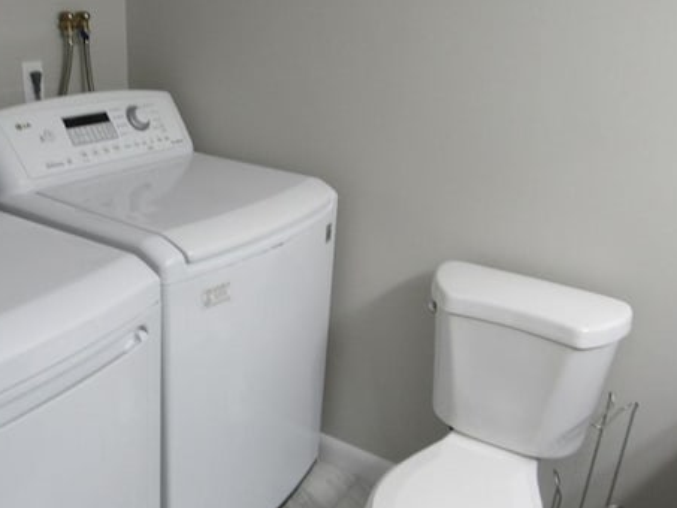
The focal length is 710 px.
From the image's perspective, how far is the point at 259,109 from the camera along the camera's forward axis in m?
1.95

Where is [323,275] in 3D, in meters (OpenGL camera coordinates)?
(-0.04, -0.06, -1.81)

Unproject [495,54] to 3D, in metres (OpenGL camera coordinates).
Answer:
(0.36, 0.45, -1.62)

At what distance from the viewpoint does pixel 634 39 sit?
1.48 meters

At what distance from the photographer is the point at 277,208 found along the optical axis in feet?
5.15

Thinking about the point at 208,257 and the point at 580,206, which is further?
the point at 580,206

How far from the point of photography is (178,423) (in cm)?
145

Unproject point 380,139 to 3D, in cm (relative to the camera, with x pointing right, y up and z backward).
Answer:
(11, 29, -181)

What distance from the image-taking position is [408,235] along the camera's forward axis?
1.85 meters

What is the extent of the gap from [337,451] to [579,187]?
42.5 inches

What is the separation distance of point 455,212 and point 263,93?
0.62 meters

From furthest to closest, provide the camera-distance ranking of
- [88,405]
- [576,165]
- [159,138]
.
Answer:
[159,138] → [576,165] → [88,405]

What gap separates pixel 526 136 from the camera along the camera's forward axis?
164cm

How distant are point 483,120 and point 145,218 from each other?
2.66 ft

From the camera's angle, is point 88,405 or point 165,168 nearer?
point 88,405

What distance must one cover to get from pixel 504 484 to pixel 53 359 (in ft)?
3.18

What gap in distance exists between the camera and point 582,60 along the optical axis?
1.54 m

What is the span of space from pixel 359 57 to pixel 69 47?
80 centimetres

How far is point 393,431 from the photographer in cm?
204

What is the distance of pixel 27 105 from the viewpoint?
64.2 inches

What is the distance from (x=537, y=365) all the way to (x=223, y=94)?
1117 millimetres

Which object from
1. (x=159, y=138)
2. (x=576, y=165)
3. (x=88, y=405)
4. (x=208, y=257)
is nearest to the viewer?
(x=88, y=405)
